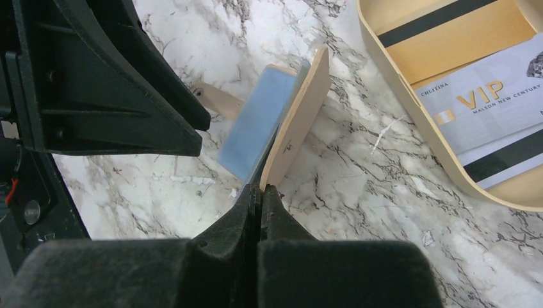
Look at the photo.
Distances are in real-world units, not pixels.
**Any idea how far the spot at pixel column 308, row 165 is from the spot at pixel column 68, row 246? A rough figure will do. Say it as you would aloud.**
Twenty-one centimetres

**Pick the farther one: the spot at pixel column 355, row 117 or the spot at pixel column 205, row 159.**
The spot at pixel column 205, row 159

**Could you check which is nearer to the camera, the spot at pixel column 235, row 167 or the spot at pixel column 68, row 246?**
The spot at pixel column 68, row 246

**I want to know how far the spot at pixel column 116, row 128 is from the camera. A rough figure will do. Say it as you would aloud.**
Sixteen centimetres

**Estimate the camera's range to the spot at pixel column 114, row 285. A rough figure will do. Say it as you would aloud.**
Three centimetres

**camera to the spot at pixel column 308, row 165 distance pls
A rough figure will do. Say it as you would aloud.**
Twenty-three centimetres

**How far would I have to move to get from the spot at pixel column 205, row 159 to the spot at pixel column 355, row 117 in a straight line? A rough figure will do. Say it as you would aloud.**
Fourteen centimetres

